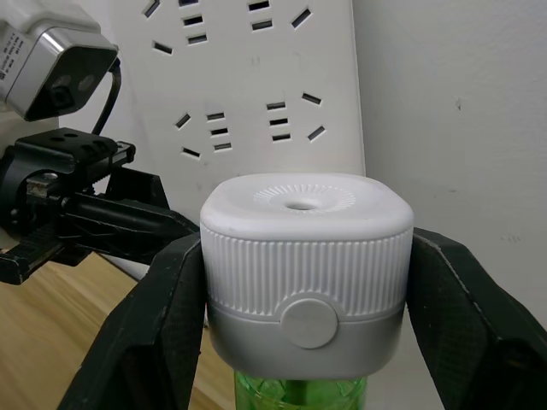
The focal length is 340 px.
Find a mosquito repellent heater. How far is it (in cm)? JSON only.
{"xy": [302, 257], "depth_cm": 7.3}
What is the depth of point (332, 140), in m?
0.126
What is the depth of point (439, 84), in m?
0.153
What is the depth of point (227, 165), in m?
0.132
